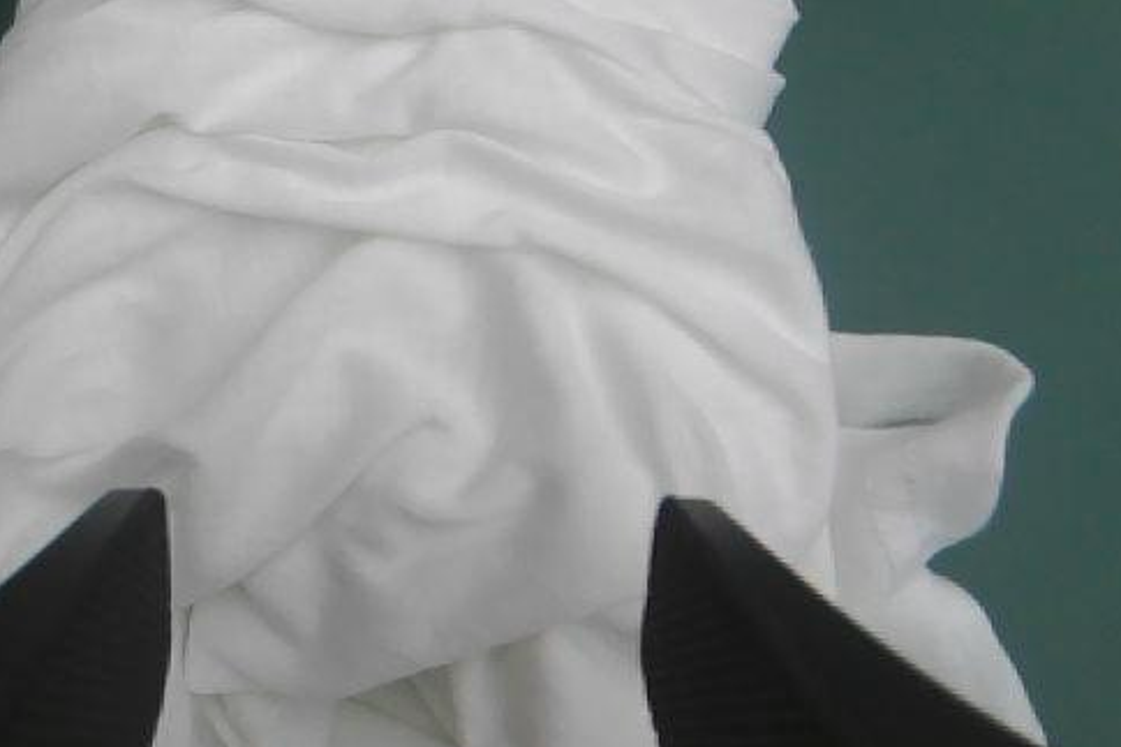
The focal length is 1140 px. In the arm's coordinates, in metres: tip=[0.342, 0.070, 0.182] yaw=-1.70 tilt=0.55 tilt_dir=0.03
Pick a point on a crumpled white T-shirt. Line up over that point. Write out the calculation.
Crumpled white T-shirt: at (398, 237)
Spot straight below the gripper: (437, 545)
Gap right in the image ≈ -0.008 m
Gap up in the image ≈ 0.053 m
Image right, in the arm's axes = (cos(yaw), sin(yaw)) = (cos(-1.70), sin(-1.70)) = (-0.129, -0.992)
Image up, in the arm's axes = (-sin(yaw), cos(yaw)) = (0.992, -0.129)
Move = gap right × image right + gap up × image up = -0.008 × (-0.129, -0.992) + 0.053 × (0.992, -0.129) = (0.054, 0.001) m
New position = tip + move = (0.342, 0.070) + (0.054, 0.001) = (0.396, 0.071) m
Length of the move = √(0.054² + 0.001²) = 0.054 m
Lined up already (within 0.02 m)? 0.054 ≥ 0.02, so no
